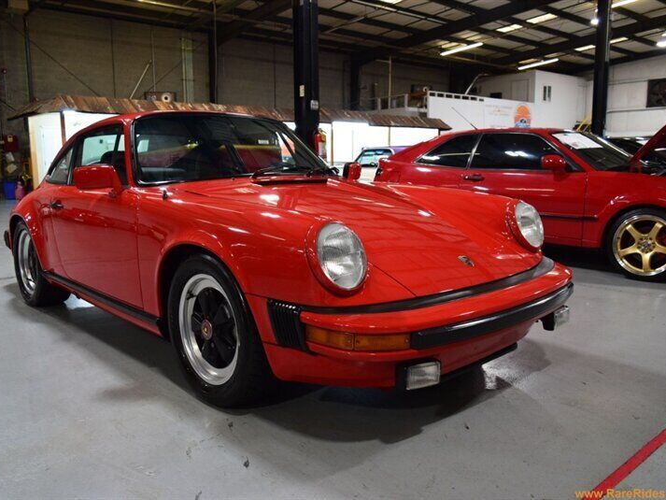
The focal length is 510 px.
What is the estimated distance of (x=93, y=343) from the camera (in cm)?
266

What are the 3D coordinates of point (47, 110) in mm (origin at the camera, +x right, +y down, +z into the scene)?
(-6327, -3079, 11145)

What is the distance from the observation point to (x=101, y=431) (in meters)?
1.77

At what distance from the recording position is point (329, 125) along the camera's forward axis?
50.3ft

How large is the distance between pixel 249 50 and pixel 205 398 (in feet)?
60.3

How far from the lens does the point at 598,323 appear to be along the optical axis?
2942 millimetres

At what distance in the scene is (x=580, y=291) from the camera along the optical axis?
3.69 metres

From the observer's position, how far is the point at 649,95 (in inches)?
974

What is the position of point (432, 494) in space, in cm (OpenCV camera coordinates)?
(28, 68, 141)

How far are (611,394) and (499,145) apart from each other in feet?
10.3

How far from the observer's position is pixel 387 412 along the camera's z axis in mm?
1886

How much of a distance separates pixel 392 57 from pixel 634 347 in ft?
70.5

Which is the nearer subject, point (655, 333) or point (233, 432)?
point (233, 432)

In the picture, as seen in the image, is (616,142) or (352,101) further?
(352,101)

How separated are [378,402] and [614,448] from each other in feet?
2.59

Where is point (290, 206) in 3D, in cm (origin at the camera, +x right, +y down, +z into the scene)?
(-15, -16, 182)

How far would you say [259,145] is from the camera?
2658 millimetres

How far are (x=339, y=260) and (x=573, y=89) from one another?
93.7ft

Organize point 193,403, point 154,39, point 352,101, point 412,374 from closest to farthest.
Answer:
point 412,374
point 193,403
point 154,39
point 352,101

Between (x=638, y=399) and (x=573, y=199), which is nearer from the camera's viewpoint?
(x=638, y=399)

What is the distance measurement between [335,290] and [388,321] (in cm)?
18

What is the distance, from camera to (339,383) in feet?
5.32

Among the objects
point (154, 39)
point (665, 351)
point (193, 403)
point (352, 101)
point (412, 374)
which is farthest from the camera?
point (352, 101)
